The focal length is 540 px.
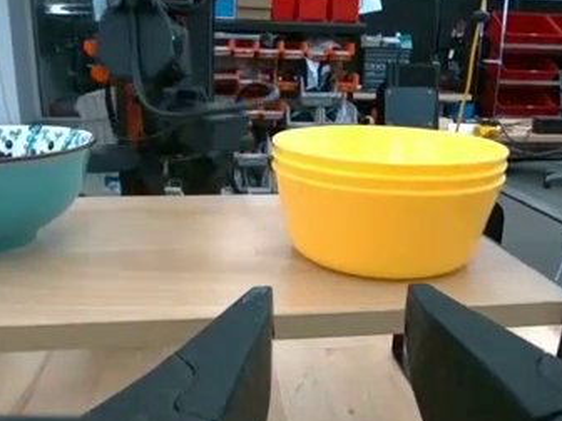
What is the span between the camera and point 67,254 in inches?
11.24

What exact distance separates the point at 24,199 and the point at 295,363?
0.851 ft

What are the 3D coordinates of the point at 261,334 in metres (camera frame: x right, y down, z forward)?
(-0.003, 0.019, 0.083)

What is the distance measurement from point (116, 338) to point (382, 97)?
2387 millimetres

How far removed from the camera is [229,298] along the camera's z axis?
240 mm

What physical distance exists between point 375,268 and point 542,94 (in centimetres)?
430.7

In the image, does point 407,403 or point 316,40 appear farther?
point 316,40

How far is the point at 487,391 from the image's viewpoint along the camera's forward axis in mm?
70

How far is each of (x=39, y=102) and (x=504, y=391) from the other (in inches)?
210.99

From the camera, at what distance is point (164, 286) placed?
0.251 m

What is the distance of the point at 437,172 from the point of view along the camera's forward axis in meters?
0.240

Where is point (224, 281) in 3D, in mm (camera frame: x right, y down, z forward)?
(-27, 34, 257)

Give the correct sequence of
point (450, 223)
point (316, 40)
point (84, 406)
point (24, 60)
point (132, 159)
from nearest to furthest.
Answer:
point (450, 223) → point (84, 406) → point (132, 159) → point (316, 40) → point (24, 60)

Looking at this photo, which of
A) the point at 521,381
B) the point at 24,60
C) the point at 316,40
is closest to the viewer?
the point at 521,381

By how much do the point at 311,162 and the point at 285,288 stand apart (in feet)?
0.199

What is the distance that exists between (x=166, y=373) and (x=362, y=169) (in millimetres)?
186

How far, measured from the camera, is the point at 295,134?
1.001 feet

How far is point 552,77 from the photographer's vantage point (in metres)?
3.952

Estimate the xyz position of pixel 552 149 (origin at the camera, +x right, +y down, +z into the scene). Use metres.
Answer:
(1.269, -0.284, 2.497)

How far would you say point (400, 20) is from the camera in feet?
14.986

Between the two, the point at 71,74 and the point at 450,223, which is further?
the point at 71,74

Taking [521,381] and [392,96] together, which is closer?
[521,381]

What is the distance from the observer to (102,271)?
10.50 inches
